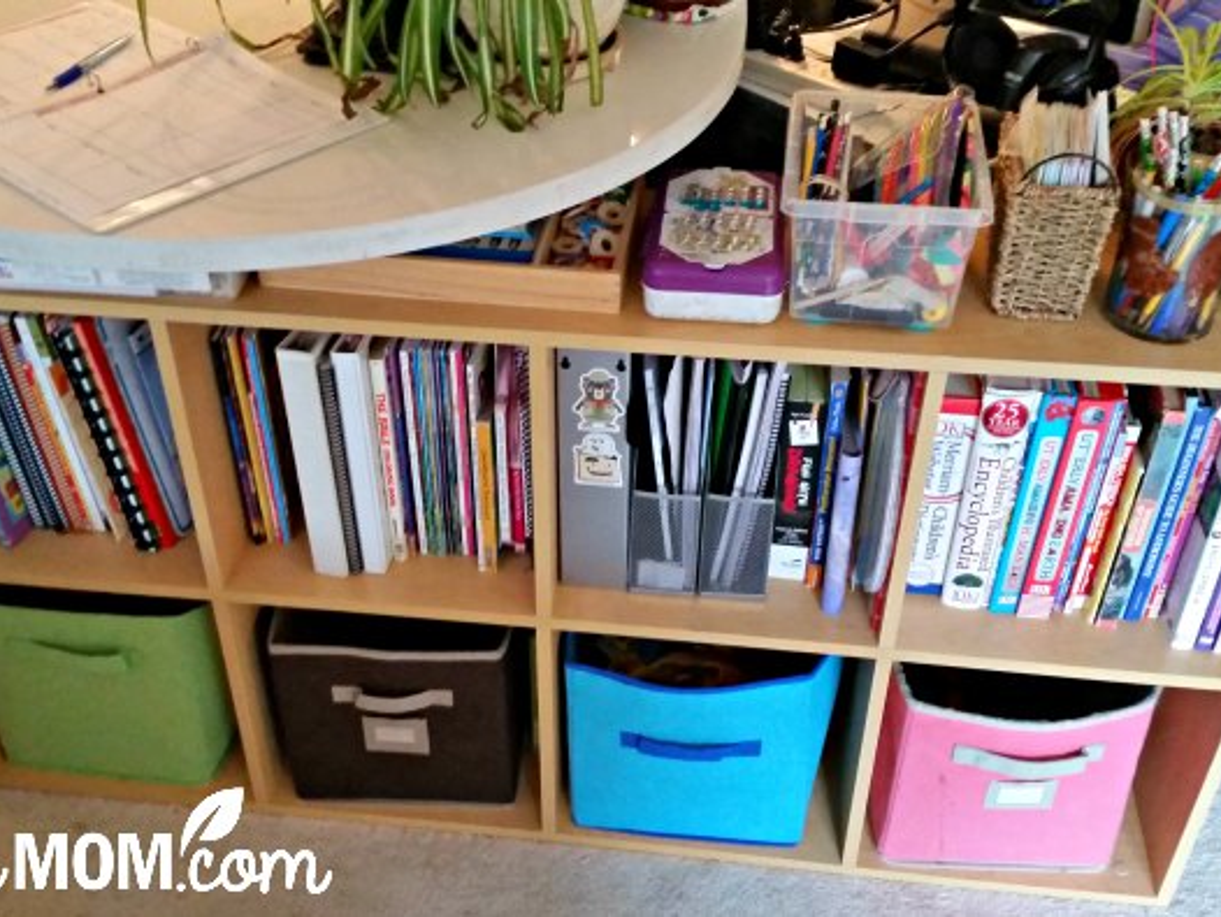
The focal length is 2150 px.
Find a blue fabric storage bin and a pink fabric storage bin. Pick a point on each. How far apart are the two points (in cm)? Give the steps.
Blue fabric storage bin: at (695, 751), depth ~ 211.6 cm
Pink fabric storage bin: at (1006, 767), depth ~ 208.0 cm
Difference across the image ~ 29.9 cm
Depth difference = 211.6 - 208.0 = 3.6 cm
Distance = sqrt(difference across the image**2 + depth difference**2) = sqrt(29.9**2 + 3.6**2) = 30.1 cm
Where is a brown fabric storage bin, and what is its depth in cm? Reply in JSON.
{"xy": [400, 706], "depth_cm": 214.9}
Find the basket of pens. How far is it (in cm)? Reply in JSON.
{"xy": [883, 205], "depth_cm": 182.3}
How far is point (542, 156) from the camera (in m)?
1.782
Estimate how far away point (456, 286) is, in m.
1.868
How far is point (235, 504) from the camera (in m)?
2.090
